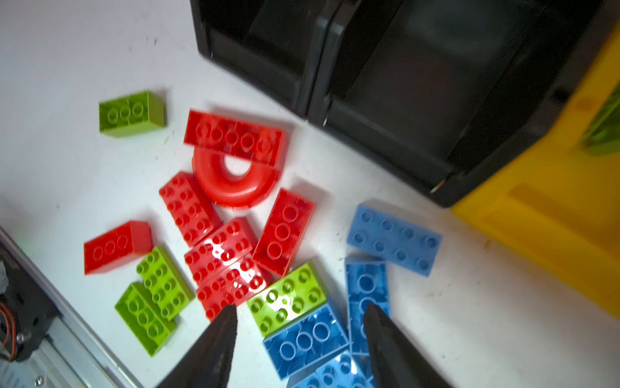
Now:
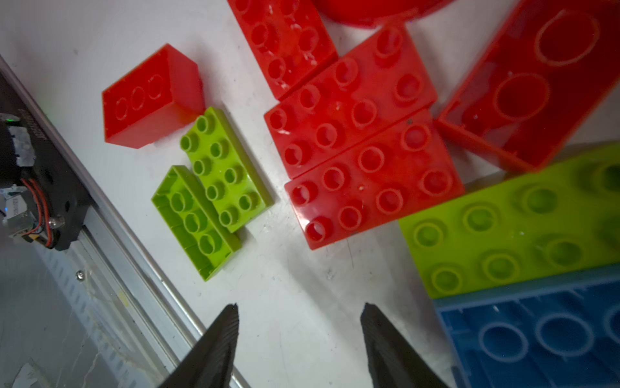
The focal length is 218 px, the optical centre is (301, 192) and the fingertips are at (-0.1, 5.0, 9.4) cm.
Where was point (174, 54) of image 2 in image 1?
[134, 224]
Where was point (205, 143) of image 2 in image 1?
[152, 268]
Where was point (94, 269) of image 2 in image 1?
[53, 372]
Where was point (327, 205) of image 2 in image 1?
[215, 298]
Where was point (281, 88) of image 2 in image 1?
[191, 243]
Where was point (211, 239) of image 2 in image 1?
[155, 327]
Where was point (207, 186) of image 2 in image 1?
[153, 293]
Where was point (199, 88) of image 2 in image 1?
[149, 236]
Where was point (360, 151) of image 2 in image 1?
[227, 271]
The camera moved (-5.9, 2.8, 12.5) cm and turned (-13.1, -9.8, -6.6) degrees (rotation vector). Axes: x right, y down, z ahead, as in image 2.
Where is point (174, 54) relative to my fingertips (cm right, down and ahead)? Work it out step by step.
Match in image 1: (134, 224)
Lens distortion: small, but non-square pixels can throw off triangulation
Depth ≈ 11.4 cm
Right of the camera ≈ -6.7 cm
Down from the camera ≈ -6.8 cm
From the fingertips = (right, down, depth) - fingertips = (-6.7, -6.8, 11.4) - (-0.1, 5.0, 9.4) = (-6.6, -11.8, 2.0) cm
Between the fingers? no
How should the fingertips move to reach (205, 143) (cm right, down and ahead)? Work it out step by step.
Match in image 1: (152, 268)
Lens distortion: small, but non-square pixels can throw off triangulation
Depth ≈ 12.7 cm
Right of the camera ≈ -5.6 cm
Down from the camera ≈ -2.7 cm
From the fingertips = (right, down, depth) - fingertips = (-5.6, -2.7, 12.7) - (-0.1, 5.0, 9.4) = (-5.5, -7.7, 3.3) cm
Between the fingers? no
